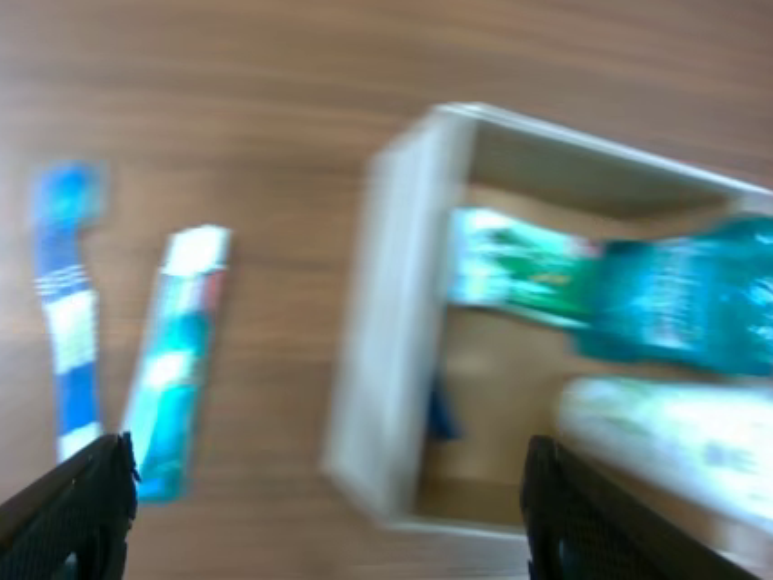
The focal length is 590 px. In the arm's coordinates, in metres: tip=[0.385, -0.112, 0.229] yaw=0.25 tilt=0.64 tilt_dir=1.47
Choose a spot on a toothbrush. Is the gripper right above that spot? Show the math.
Toothbrush: pixel (69, 316)
Going straight down, the gripper lands at: (221, 375)
Gap right in the picture ~ -0.082 m
Gap up in the picture ~ 0.031 m
Picture right, in the arm's axes = (cos(yaw), sin(yaw)) = (cos(0.25), sin(0.25)) = (0.969, 0.247)
Picture up, in the arm's axes = (-sin(yaw), cos(yaw)) = (-0.247, 0.969)
Move = gap right * picture right + gap up * picture up = -0.082 * (0.969, 0.247) + 0.031 * (-0.247, 0.969) = (-0.087, 0.010) m
New position = tip + move = (0.385, -0.112) + (-0.087, 0.010) = (0.298, -0.102) m
Distance to move = sqrt((-0.087)**2 + 0.010**2) = 0.088 m
Lined up (within 0.02 m)? 0.088 >= 0.02, so no
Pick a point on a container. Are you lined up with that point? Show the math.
Container: pixel (386, 327)
Going straight down, the gripper lands at: (221, 375)
Gap right in the picture ~ 0.069 m
Gap up in the picture ~ 0.026 m
Picture right, in the arm's axes = (cos(yaw), sin(yaw)) = (cos(0.25), sin(0.25)) = (0.969, 0.247)
Picture up, in the arm's axes = (-sin(yaw), cos(yaw)) = (-0.247, 0.969)
Move = gap right * picture right + gap up * picture up = 0.069 * (0.969, 0.247) + 0.026 * (-0.247, 0.969) = (0.060, 0.042) m
New position = tip + move = (0.385, -0.112) + (0.060, 0.042) = (0.445, -0.070) m
Distance to move = sqrt(0.060**2 + 0.042**2) = 0.073 m
Lined up (within 0.02 m)? 0.073 >= 0.02, so no
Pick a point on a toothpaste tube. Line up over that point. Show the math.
Toothpaste tube: pixel (178, 363)
Going straight down, the gripper lands at: (221, 375)
Gap right in the picture ~ -0.024 m
Gap up in the picture ~ 0.007 m
Picture right, in the arm's axes = (cos(yaw), sin(yaw)) = (cos(0.25), sin(0.25)) = (0.969, 0.247)
Picture up, in the arm's axes = (-sin(yaw), cos(yaw)) = (-0.247, 0.969)
Move = gap right * picture right + gap up * picture up = -0.024 * (0.969, 0.247) + 0.007 * (-0.247, 0.969) = (-0.025, 0.001) m
New position = tip + move = (0.385, -0.112) + (-0.025, 0.001) = (0.360, -0.111) m
Distance to move = sqrt((-0.025)**2 + 0.001**2) = 0.025 m
Lined up already (within 0.02 m)? 0.025 >= 0.02, so no
